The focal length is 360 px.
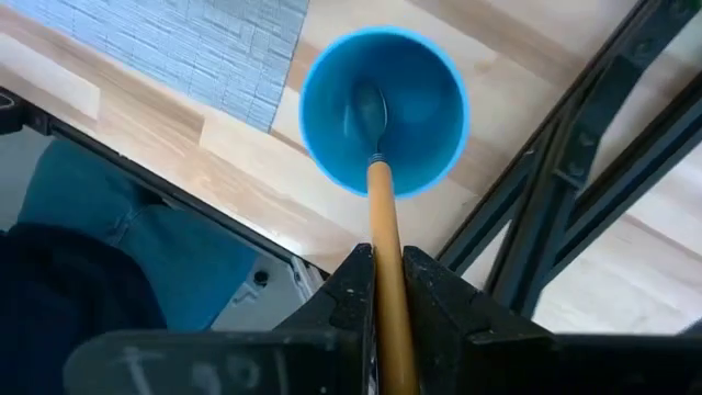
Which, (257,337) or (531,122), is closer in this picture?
(257,337)

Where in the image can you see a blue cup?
(428, 110)

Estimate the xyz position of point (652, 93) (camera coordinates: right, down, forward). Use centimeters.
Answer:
(17.9, -6.4, 21.4)

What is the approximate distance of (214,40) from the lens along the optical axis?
266 mm

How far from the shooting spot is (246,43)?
261 millimetres

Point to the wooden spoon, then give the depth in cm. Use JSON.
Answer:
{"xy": [378, 209], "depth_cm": 11.1}

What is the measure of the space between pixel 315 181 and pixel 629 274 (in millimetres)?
250

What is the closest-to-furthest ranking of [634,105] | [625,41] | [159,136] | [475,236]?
[625,41] → [634,105] → [475,236] → [159,136]

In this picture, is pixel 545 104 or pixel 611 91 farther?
pixel 545 104

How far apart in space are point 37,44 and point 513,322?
425 mm

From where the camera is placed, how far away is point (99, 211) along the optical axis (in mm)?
655

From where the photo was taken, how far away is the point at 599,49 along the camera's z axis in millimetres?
209

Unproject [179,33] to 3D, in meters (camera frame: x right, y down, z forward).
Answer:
(-0.137, -0.128, 0.271)

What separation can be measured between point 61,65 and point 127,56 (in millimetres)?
76

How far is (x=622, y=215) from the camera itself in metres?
0.24

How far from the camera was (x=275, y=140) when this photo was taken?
292 mm

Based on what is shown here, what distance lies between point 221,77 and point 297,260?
174mm

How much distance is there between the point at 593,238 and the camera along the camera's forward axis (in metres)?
0.25

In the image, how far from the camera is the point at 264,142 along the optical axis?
0.29m
